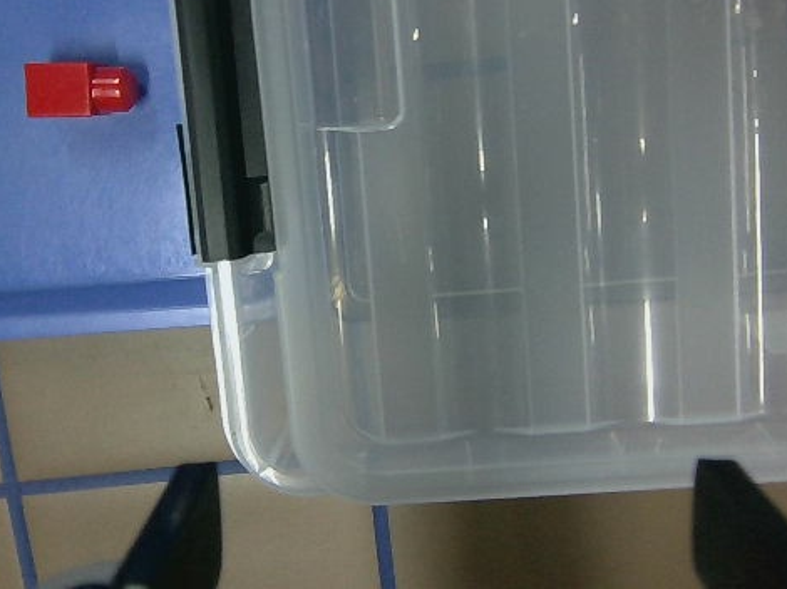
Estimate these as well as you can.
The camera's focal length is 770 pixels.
For the fingers to line up with the red block at [59, 87], the hand should shift twenty-one centimetres left.
The TCP, moving up or down in the tool frame to center on the red block at [59, 87], needs to go nine centimetres up.
The fingertips would draw level with the red block at [59, 87] after a forward move of thirty centimetres.
